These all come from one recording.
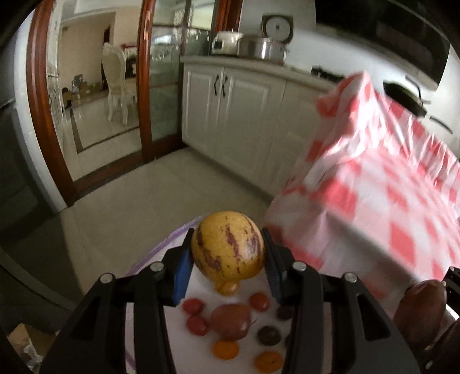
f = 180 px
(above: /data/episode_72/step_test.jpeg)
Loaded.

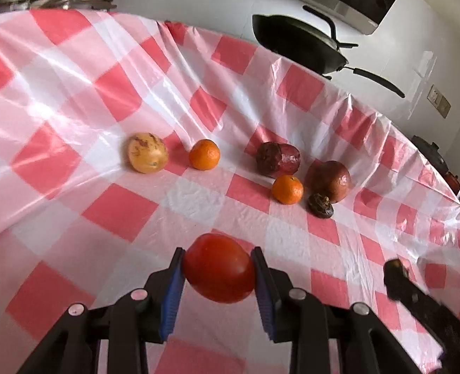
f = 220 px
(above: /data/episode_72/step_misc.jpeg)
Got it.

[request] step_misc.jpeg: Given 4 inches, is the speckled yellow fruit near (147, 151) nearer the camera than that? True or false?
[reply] false
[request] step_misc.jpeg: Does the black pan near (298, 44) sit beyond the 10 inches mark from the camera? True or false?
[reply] true
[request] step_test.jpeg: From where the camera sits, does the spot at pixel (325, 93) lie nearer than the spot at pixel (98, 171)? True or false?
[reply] true
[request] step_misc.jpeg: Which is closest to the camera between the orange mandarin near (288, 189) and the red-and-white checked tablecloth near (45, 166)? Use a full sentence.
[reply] Of the red-and-white checked tablecloth near (45, 166) and the orange mandarin near (288, 189), the one nearer the lens is the red-and-white checked tablecloth.
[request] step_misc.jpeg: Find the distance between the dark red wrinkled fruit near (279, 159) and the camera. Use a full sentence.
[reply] In camera coordinates, the dark red wrinkled fruit near (279, 159) has a depth of 11.6 inches.
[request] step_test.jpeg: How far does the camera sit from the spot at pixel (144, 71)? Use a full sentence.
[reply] The depth of the spot at pixel (144, 71) is 36.0 inches.
